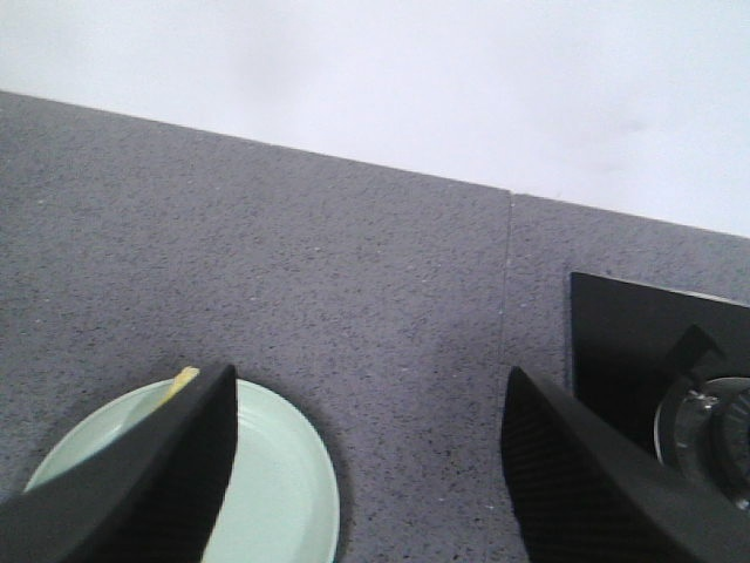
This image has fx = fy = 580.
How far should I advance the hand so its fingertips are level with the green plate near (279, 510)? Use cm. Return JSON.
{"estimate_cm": 18.5}
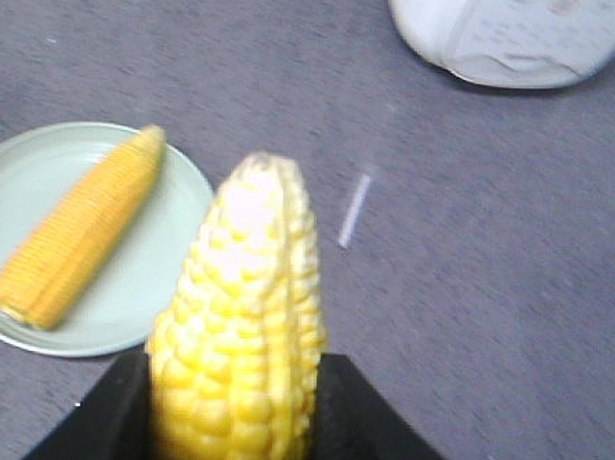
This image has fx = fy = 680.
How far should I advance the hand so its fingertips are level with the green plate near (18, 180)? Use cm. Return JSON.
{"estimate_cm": 38.5}
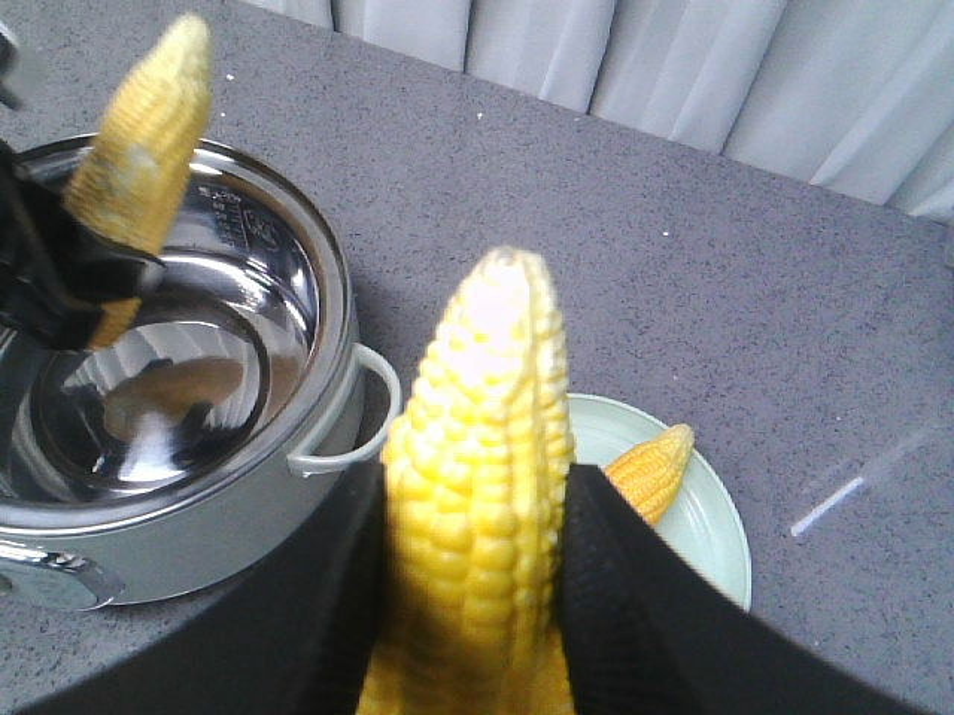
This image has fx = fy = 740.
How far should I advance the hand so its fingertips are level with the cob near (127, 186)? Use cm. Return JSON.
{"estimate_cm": 22.9}
